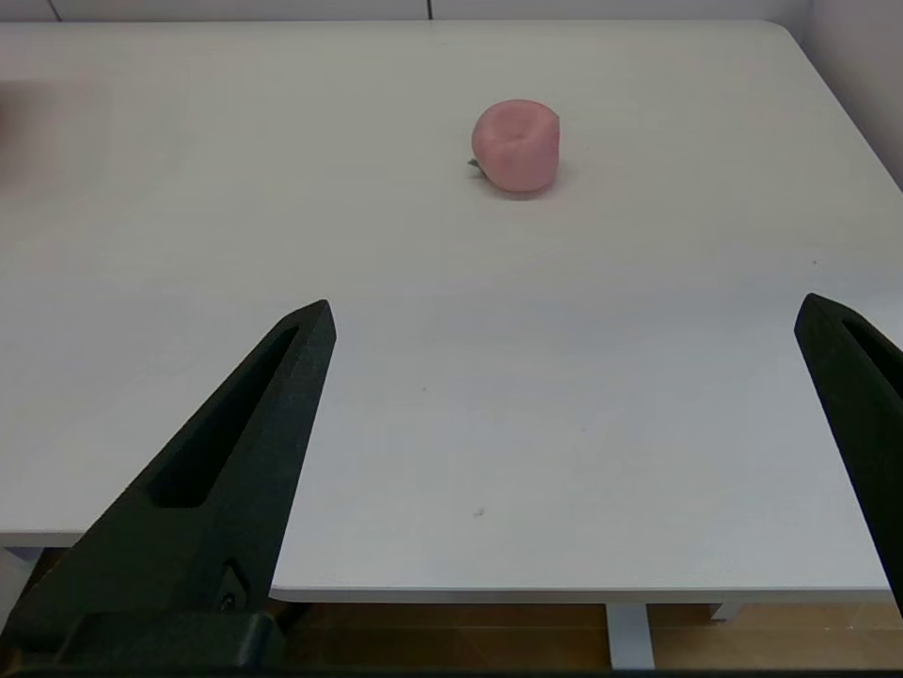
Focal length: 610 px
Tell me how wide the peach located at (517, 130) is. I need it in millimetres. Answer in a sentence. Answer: The peach located at (517, 130) is roughly 59 millimetres across.
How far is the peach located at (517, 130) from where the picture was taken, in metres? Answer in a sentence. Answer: Seen from the camera, the peach located at (517, 130) lies at a depth of 0.416 metres.
